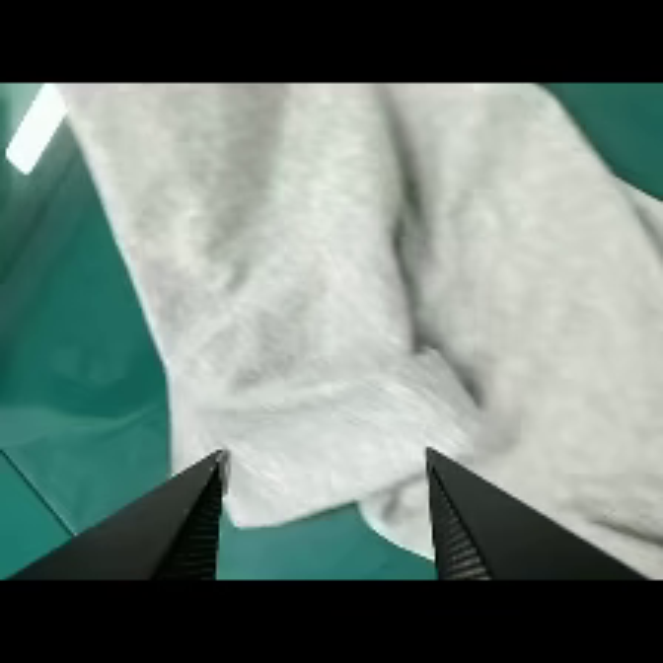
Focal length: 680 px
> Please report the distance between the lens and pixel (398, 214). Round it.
33 centimetres
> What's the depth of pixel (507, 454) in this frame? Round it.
30 centimetres
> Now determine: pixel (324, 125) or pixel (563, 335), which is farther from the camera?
pixel (324, 125)
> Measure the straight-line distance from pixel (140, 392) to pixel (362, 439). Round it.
15 centimetres
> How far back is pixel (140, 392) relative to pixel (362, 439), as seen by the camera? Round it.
9 centimetres
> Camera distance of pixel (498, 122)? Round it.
31 centimetres
